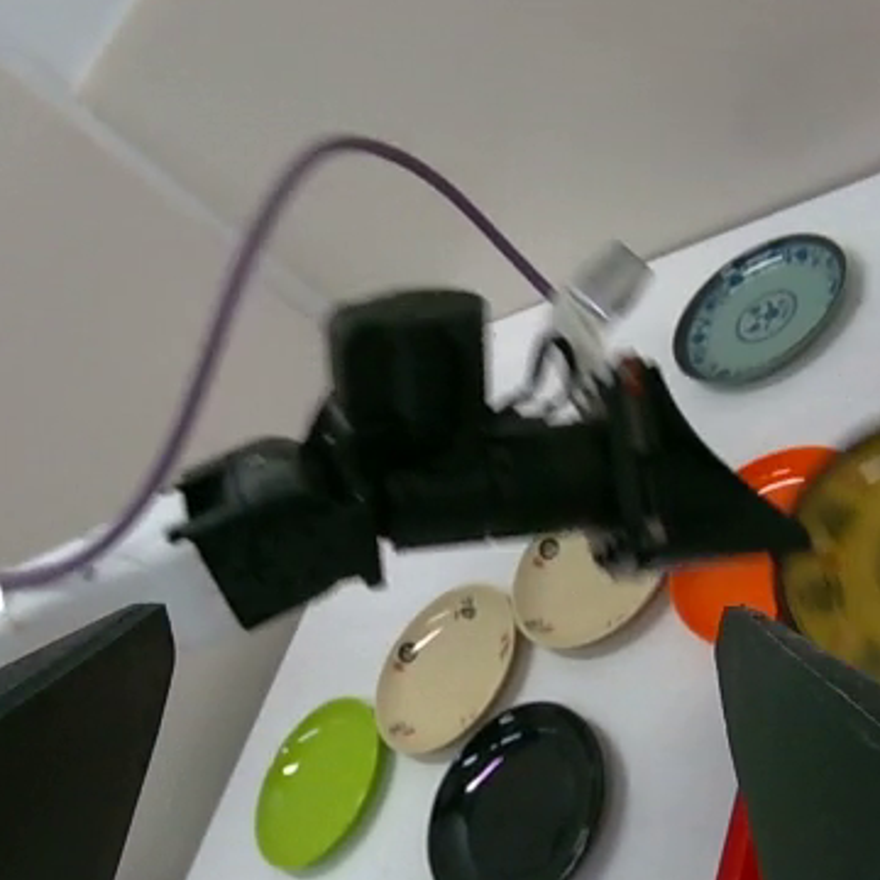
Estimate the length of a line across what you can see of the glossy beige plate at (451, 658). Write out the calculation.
Physical size ≈ 15.2 cm
Opposite edges: (404, 752), (488, 584)
Apparent size = sqrt((488 - 404)^2 + (752 - 584)^2) = 188 px
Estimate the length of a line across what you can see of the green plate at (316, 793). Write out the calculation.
Physical size ≈ 15.0 cm
Opposite edges: (277, 866), (361, 700)
Apparent size = sqrt((361 - 277)^2 + (866 - 700)^2) = 186 px
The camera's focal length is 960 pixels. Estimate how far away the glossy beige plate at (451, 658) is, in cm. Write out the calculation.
Distance from the camera = focal length * physical size / apparent size = 960 * 15.2 / 188 = 77.6 cm
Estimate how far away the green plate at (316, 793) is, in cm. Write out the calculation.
Distance from the camera = focal length * physical size / apparent size = 960 * 15.0 / 186 = 77.4 cm
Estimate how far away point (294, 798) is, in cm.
82.6
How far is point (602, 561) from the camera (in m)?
0.482
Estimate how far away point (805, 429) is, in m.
0.671
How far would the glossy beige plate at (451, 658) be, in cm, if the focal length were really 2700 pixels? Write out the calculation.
Distance from the camera = focal length * physical size / apparent size = 2700 * 15.2 / 188 = 218.3 cm
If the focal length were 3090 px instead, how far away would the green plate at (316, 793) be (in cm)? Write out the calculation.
Distance from the camera = focal length * physical size / apparent size = 3090 * 15.0 / 186 = 249.2 cm
